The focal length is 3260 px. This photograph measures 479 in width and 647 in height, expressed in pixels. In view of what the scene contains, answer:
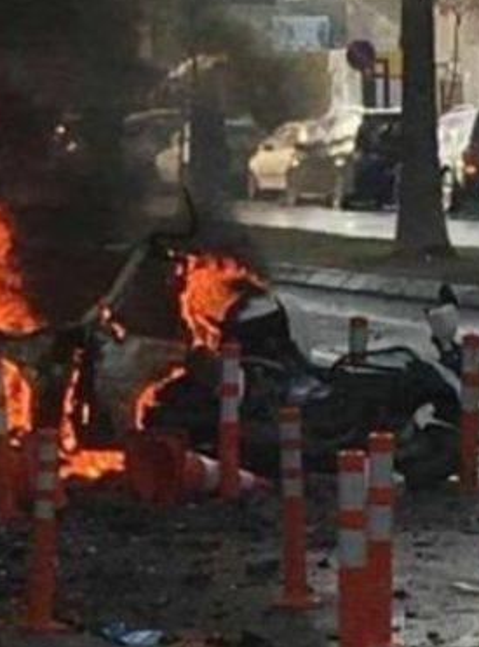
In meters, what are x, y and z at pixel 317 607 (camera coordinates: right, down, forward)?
(0.30, 1.08, 12.48)

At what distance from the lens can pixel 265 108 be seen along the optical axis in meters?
32.3

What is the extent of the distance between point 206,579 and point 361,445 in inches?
148

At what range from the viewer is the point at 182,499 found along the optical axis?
52.8ft

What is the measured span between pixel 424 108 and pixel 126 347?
19.6 meters

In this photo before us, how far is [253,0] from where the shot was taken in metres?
25.6

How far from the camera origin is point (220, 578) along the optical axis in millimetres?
13421

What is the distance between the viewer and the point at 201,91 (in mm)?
26018

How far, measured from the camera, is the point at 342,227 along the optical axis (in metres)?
48.2

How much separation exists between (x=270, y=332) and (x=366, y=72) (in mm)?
29505

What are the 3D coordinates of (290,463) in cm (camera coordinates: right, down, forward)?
(20, 55, 1297)

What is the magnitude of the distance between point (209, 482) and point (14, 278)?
357 centimetres

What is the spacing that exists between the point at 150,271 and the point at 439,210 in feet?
65.0

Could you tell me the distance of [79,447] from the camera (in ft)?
56.1

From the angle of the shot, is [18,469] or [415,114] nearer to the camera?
[18,469]

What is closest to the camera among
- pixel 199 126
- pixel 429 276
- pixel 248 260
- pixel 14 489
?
pixel 14 489

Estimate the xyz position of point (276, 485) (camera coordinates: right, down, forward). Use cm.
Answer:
(18, 82, 1652)

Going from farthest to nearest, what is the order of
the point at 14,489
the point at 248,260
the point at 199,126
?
1. the point at 199,126
2. the point at 248,260
3. the point at 14,489

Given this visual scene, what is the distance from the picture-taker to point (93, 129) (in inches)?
842

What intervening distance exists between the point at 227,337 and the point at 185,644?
7099mm

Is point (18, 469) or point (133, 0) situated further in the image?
point (133, 0)

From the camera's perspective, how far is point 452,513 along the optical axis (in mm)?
15775

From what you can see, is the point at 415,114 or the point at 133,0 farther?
the point at 415,114
